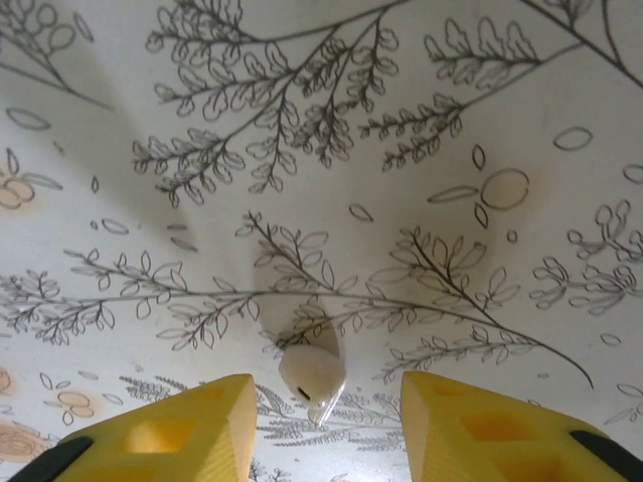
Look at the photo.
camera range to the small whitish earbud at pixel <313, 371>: 10 centimeters
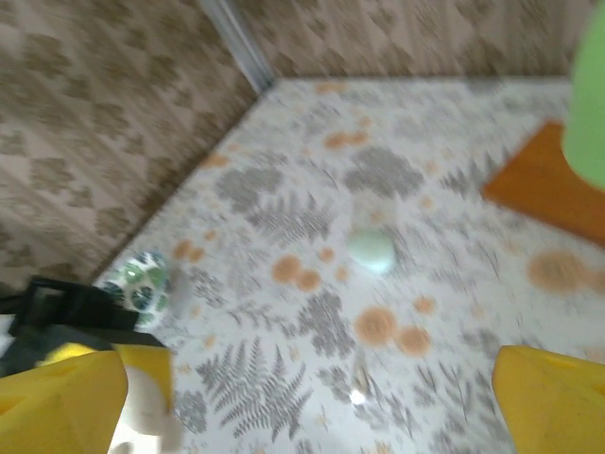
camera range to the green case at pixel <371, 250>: 41 centimeters
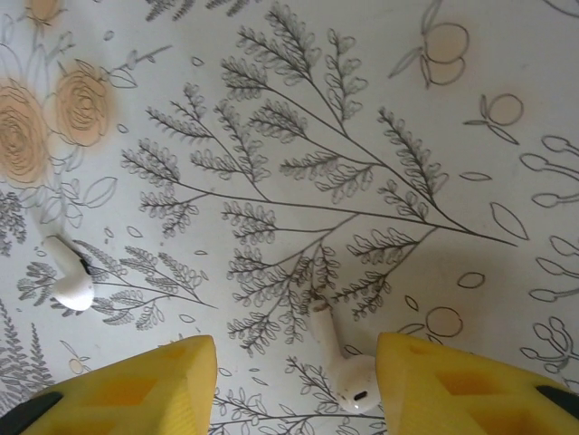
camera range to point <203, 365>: 8 centimeters
